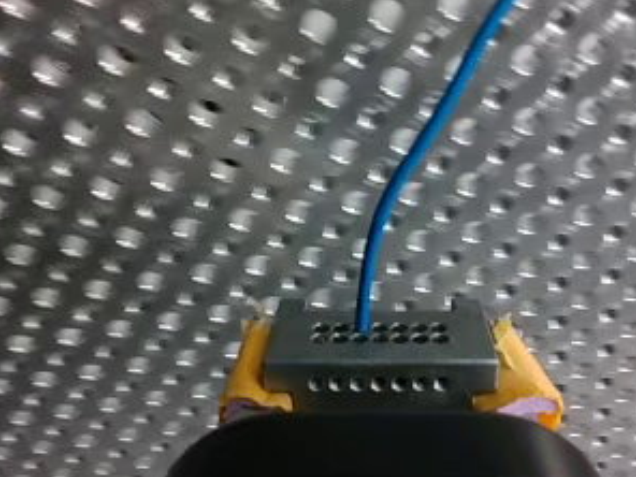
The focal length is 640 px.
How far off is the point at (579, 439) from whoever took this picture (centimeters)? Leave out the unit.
29.6
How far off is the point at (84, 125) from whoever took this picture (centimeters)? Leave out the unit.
21.1
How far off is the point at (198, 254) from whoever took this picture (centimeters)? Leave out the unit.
23.9
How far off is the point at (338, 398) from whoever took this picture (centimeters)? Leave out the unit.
11.6
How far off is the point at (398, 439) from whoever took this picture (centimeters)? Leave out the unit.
7.8
